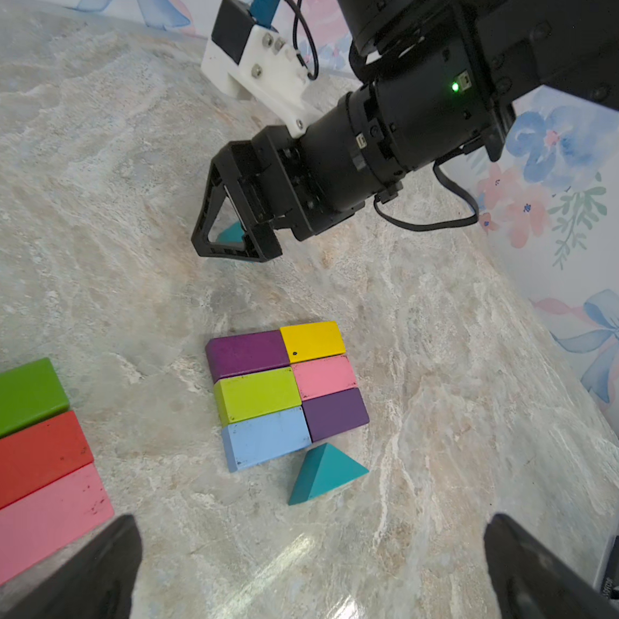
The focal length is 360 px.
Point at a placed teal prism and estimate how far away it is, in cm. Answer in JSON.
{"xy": [324, 472], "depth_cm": 24.8}
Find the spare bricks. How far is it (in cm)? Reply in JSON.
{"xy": [6, 469], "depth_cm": 17.6}
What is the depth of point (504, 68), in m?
0.163
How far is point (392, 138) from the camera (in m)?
0.205
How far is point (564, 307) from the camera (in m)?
0.603
